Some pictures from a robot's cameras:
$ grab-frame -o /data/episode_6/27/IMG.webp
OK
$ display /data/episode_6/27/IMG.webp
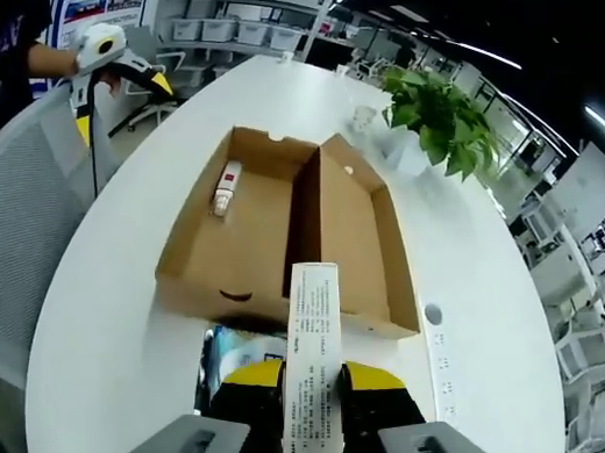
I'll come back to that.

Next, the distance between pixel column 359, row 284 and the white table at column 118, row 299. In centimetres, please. 30.2
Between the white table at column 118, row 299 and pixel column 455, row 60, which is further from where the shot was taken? pixel column 455, row 60
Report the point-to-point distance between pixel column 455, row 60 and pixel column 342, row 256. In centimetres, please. 681.0
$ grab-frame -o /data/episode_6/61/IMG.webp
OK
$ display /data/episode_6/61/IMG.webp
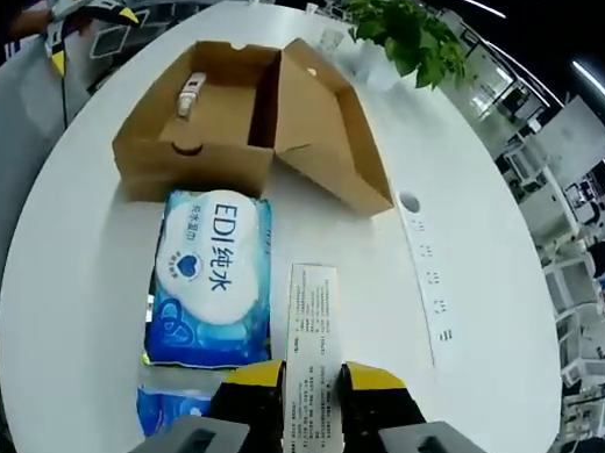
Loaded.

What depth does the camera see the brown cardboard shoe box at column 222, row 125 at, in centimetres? 32.7
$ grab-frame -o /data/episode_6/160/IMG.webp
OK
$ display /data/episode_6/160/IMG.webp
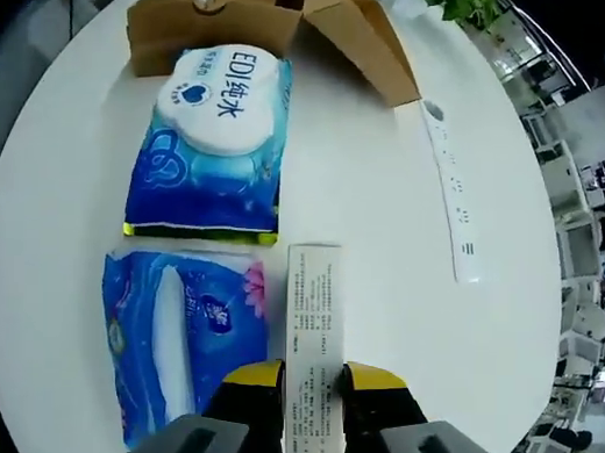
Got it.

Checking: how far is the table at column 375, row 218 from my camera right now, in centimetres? 21.7
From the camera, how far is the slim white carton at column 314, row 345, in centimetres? 11.0
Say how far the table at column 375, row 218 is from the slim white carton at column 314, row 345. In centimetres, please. 14.0
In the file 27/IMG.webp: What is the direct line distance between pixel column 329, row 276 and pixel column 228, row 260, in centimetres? 20.8
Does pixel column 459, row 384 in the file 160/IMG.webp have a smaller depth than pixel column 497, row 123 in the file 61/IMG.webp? Yep
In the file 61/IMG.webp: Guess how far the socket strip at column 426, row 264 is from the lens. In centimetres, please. 31.5
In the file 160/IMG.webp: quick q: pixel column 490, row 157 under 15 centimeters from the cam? Nope
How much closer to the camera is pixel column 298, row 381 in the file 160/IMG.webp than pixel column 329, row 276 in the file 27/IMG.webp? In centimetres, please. 4.3
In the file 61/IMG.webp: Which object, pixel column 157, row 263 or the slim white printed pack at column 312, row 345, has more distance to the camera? pixel column 157, row 263
